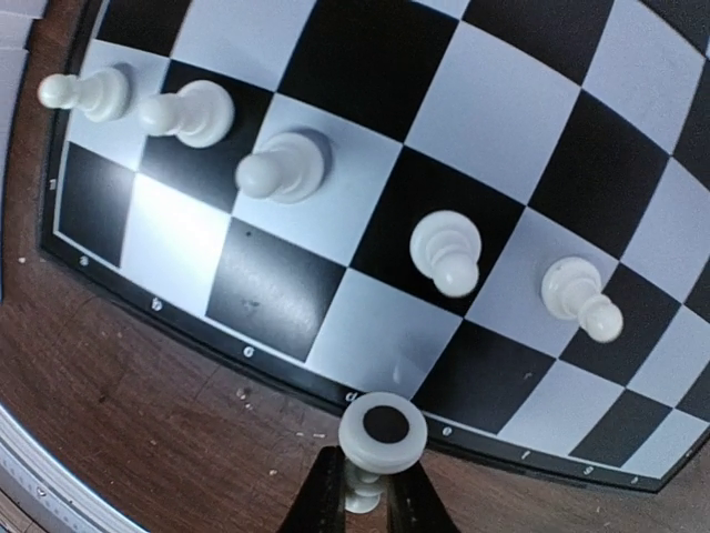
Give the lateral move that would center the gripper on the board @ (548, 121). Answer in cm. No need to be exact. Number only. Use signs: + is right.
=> 4
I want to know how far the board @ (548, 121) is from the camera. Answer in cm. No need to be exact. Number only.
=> 7
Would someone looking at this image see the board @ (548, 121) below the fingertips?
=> no
